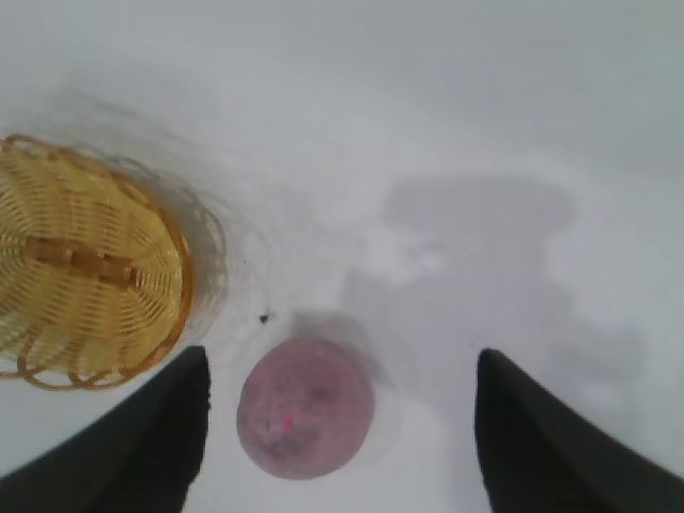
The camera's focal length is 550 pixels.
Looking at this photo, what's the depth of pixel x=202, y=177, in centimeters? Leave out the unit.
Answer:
29.9
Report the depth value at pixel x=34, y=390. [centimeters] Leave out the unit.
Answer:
32.3
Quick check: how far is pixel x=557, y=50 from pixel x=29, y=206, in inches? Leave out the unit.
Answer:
11.3
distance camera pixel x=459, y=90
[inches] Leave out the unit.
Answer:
10.6
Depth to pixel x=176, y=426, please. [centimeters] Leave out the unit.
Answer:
9.9
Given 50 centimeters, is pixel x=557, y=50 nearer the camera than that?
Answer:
yes
